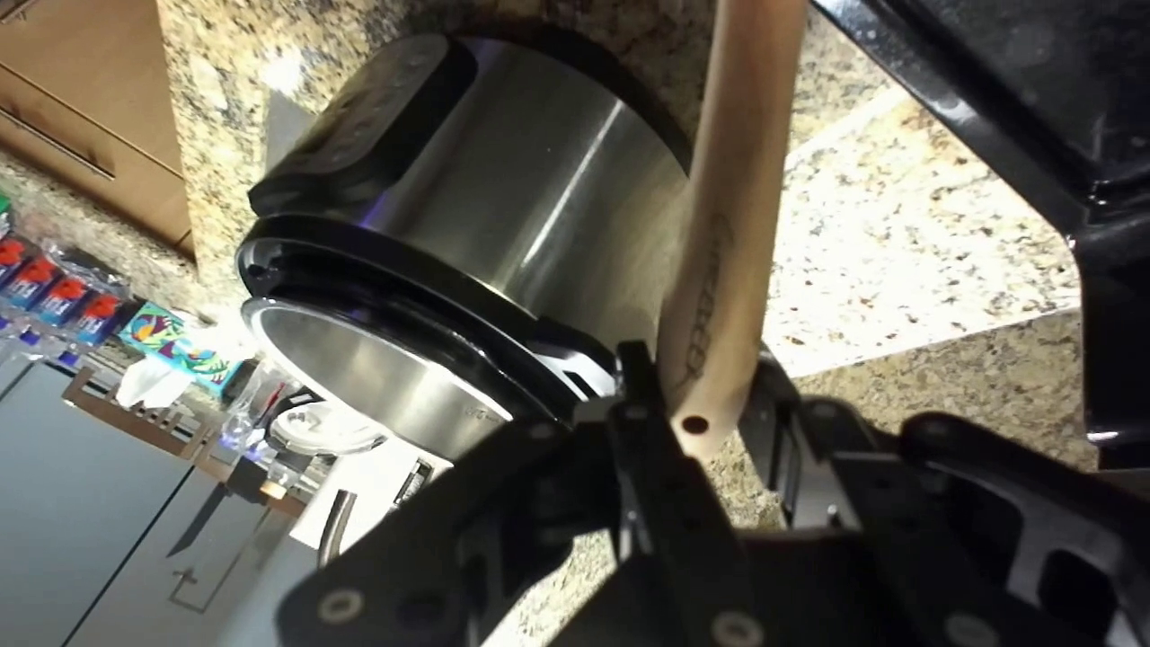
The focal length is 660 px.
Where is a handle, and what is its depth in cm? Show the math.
Location: (716, 295)
Edges: (690, 219), (775, 232)
Size in the image = sqrt((775 - 690)^2 + (232 - 219)^2) = 86 px
Physical size ≈ 1.9 cm
Distance from the camera = focal length * physical size / size in the image = 660 * 1.9 / 86 = 14.6 cm
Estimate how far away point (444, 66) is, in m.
0.327
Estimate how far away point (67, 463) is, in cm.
434.5
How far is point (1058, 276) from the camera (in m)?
0.381
